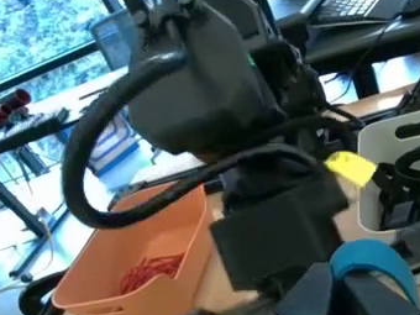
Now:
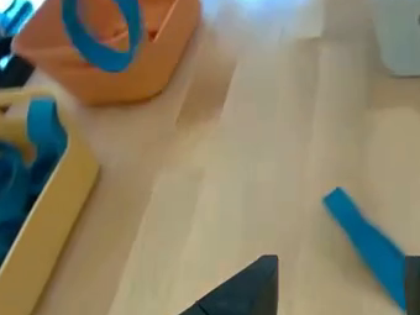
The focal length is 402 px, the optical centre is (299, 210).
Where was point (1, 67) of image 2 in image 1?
[42, 301]
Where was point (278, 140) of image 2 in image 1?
out of view
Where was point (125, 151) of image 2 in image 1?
out of view
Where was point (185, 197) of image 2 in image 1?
out of view
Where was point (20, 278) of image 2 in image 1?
out of view
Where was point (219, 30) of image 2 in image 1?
hidden
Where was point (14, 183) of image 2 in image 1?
out of view
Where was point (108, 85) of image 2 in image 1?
out of view
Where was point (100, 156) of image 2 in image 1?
out of view
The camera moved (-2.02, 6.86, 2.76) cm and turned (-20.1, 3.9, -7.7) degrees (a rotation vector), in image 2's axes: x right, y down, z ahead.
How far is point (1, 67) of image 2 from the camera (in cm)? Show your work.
Match in image 1: (42, 301)
Lens distortion: too large to triangulate
Estimated depth ≈ 51.2 cm
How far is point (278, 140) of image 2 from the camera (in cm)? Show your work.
Match in image 1: out of view, so can't triangulate
Estimated depth ≈ 35.5 cm
